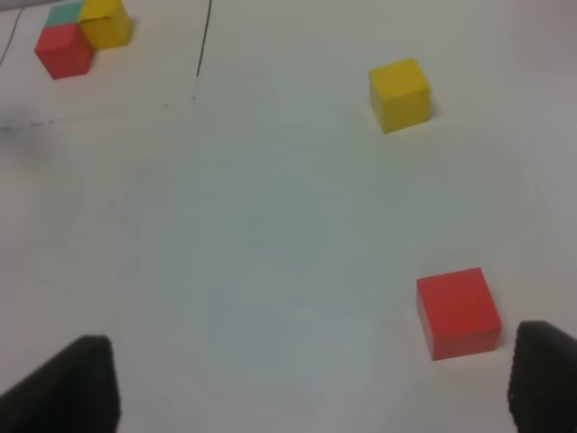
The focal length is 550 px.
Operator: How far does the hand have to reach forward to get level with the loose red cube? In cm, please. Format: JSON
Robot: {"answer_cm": 16.2}
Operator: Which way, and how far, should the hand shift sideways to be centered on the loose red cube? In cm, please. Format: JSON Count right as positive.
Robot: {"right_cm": 9.7}
